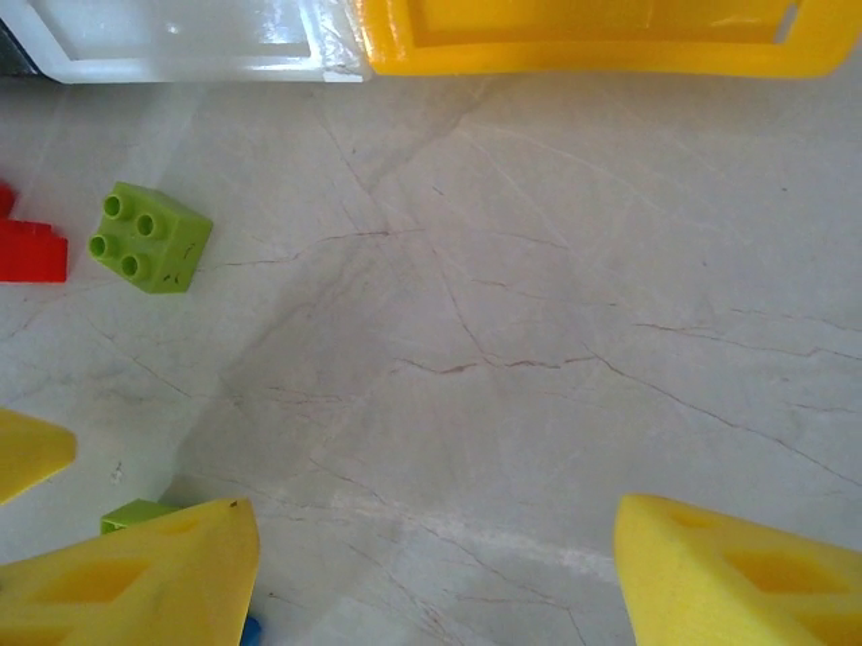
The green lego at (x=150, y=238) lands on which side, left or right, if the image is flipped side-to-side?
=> right
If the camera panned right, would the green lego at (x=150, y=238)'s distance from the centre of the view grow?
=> yes
